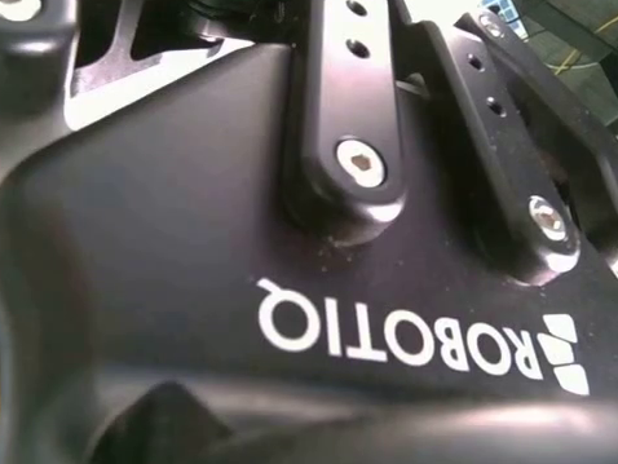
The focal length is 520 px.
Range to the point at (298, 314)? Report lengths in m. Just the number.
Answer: 0.061
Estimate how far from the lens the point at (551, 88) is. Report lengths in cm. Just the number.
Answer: 12.3
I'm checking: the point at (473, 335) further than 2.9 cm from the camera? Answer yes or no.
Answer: yes
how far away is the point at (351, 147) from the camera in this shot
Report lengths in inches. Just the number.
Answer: 2.9
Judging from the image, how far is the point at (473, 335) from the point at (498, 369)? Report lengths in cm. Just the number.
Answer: 0.5
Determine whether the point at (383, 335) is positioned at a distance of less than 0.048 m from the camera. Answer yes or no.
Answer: no
